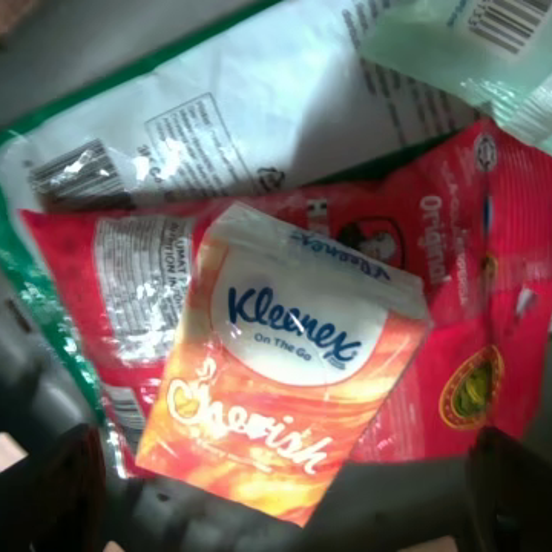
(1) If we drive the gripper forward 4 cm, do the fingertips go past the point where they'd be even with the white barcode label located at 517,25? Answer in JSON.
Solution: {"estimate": false}
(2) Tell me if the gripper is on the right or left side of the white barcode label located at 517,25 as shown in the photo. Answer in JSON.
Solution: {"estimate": "left"}
